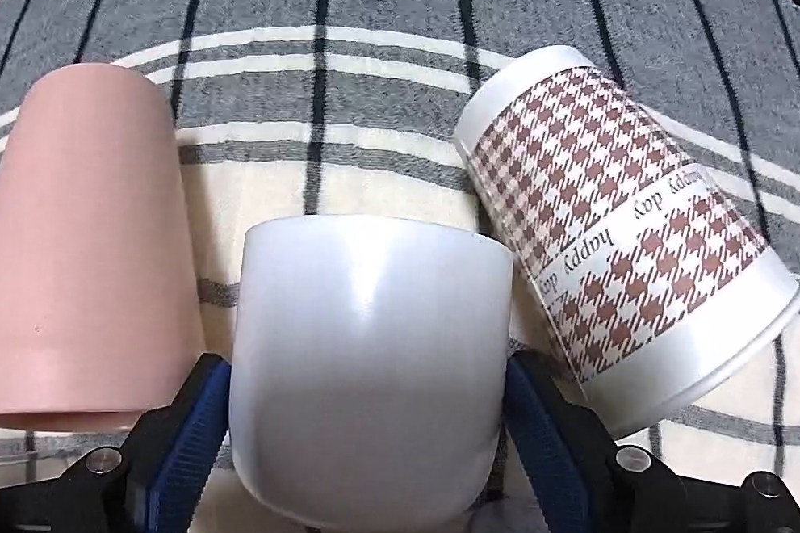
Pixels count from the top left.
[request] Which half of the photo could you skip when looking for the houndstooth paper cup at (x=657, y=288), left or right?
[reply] Left
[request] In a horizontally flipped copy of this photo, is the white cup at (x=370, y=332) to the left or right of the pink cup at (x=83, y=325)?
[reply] Left
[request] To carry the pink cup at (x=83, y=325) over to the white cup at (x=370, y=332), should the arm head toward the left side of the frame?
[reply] No
